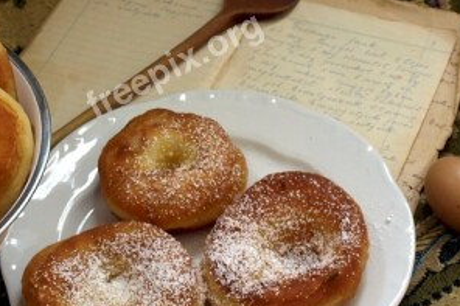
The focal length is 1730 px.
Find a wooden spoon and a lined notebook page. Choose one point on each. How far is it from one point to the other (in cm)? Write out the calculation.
Wooden spoon: at (235, 10), depth ≈ 129.8 cm
Lined notebook page: at (350, 70), depth ≈ 125.8 cm
Gap across the image ≈ 9.5 cm
Depth gap = 129.8 - 125.8 = 4.0 cm
Straight-line distance = √(gap across the image² + depth gap²) = √(9.5² + 4.0²) = 10.3 cm
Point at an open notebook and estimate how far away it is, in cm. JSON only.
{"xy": [268, 58], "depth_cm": 127.4}
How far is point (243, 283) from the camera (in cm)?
105.2
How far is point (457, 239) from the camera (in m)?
1.131
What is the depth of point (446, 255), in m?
1.123
